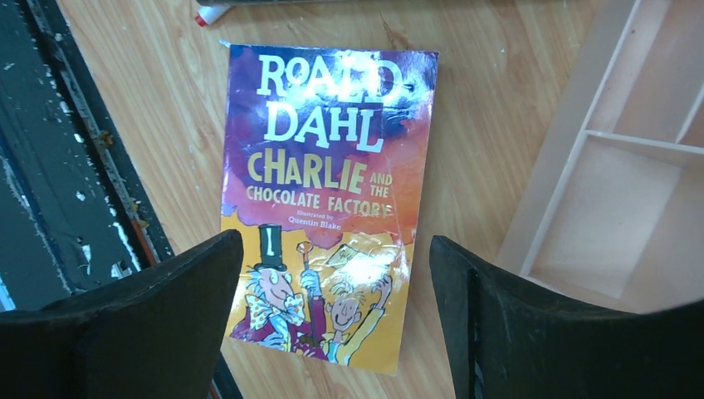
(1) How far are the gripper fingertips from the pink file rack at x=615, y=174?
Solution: The gap is 6.1 in.
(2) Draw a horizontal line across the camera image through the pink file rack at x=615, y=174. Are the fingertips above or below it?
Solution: In the camera image, the fingertips are below the pink file rack at x=615, y=174.
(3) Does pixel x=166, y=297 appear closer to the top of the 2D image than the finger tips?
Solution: No.
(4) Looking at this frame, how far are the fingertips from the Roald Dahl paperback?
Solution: Estimated at 3.0 in.
